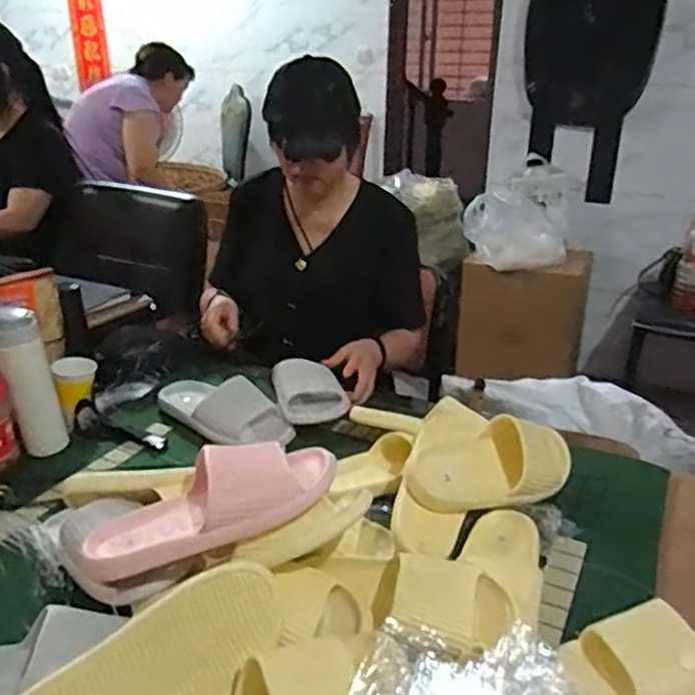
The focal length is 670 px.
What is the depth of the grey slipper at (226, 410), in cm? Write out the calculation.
Edges: (159, 408), (280, 411)
True span across the view ≈ 20.0 cm
Span in pixels = √((280 - 159)² + (411 - 408)²) = 121 px
Distance from the camera = focal length × true span / span in pixels = 670 × 20.0 / 121 = 110.7 cm
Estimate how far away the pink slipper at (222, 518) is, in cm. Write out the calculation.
Edges: (82, 545), (337, 461)
True span across the view ≈ 27.0 cm
Span in pixels = √((337 - 82)² + (545 - 461)²) = 268 px
Distance from the camera = focal length × true span / span in pixels = 670 × 27.0 / 268 = 67.5 cm
